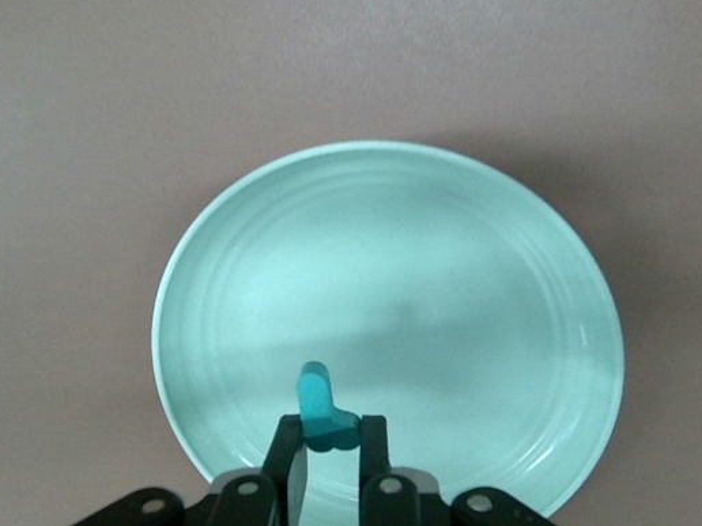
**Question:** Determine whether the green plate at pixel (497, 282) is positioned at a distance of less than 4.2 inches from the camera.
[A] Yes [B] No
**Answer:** B

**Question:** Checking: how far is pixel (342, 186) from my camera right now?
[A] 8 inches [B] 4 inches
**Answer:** A

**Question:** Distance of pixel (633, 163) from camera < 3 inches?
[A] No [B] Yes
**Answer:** A

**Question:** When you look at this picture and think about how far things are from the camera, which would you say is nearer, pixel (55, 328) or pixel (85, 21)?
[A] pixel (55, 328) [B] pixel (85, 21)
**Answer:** B

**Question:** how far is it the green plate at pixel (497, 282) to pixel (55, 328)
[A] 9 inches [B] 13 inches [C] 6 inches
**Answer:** A

